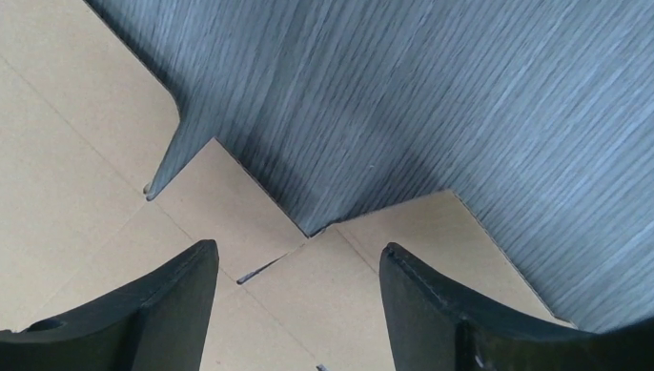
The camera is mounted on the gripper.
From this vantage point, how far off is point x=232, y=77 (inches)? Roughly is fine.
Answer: 6
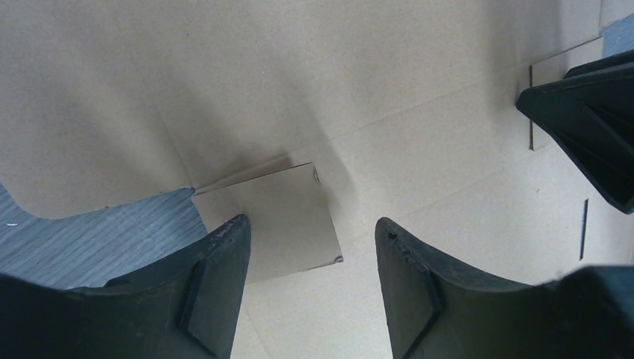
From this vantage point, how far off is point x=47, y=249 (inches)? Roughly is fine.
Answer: 5
